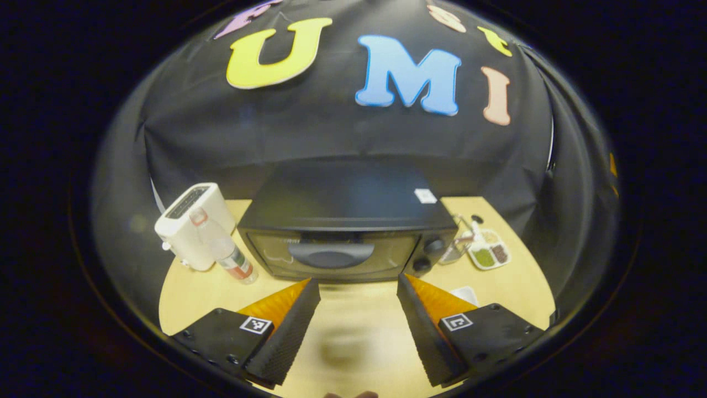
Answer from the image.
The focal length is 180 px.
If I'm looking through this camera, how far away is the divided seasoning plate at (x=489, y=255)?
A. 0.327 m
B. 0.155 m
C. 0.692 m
A. 0.327 m
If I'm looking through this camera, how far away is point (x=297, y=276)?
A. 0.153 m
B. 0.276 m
B. 0.276 m
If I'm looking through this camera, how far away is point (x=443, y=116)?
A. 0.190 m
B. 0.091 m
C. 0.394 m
C. 0.394 m
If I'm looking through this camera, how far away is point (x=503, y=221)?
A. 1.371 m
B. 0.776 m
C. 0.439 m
C. 0.439 m
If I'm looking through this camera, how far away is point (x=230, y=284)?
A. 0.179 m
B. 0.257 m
B. 0.257 m
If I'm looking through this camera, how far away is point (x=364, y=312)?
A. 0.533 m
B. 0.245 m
B. 0.245 m
